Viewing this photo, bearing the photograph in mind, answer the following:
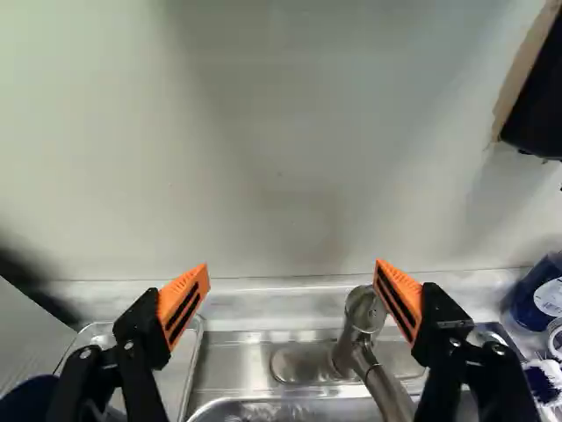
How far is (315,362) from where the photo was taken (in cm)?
35.8

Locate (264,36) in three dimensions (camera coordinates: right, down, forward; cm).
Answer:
(-2.2, -15.5, 17.5)

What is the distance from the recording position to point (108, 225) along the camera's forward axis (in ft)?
0.995

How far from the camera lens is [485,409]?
92 millimetres

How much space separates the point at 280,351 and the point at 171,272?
23.9cm

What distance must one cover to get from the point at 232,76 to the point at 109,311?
46.2cm

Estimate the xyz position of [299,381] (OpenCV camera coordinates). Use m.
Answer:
(0.015, 0.260, 0.341)

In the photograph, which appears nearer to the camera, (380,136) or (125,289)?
(380,136)

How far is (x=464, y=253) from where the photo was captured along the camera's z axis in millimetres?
363

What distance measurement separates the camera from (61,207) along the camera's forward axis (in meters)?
0.281

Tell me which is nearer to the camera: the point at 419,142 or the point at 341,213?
the point at 419,142

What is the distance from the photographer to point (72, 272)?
0.368 m

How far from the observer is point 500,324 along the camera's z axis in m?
0.407

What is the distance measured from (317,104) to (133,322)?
22.5 centimetres

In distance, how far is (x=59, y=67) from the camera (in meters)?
0.181

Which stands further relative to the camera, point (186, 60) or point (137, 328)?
point (186, 60)

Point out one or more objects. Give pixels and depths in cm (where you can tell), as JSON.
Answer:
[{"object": "faucet", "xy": [359, 330], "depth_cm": 25.4}, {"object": "dark cup", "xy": [26, 400]}]

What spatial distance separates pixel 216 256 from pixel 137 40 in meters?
0.276
